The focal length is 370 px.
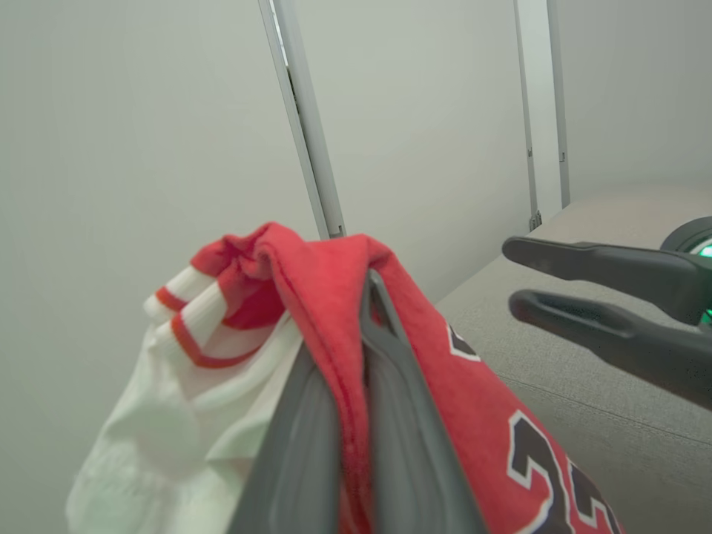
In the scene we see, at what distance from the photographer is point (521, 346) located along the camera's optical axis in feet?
1.66

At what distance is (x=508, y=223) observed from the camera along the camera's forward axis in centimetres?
139.7

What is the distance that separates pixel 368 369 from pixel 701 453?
1.480 ft

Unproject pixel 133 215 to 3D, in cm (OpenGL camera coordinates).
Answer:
(-33.3, 7.7, -53.9)

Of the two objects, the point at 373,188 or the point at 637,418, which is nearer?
the point at 637,418

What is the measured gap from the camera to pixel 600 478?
0.40 m

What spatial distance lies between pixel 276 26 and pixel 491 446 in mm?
766

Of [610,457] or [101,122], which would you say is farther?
[101,122]

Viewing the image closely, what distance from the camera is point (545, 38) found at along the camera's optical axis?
46.66 inches

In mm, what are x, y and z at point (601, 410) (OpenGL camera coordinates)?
(277, -163, -401)

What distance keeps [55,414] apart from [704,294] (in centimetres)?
68.5

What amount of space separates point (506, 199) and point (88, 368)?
1342mm

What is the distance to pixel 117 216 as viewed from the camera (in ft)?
1.72

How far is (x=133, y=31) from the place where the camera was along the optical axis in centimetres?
50.9

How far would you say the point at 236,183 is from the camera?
644 mm

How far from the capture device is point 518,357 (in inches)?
19.52

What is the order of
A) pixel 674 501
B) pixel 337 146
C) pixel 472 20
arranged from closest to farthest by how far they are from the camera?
pixel 674 501
pixel 337 146
pixel 472 20

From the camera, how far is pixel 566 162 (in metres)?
1.29

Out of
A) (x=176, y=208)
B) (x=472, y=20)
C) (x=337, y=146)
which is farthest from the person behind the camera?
(x=472, y=20)

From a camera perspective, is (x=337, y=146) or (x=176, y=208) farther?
(x=337, y=146)

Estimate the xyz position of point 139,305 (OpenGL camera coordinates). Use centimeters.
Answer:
(-33.0, -5.8, -55.6)

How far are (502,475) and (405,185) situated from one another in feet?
2.96

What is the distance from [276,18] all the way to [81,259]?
20.88 inches
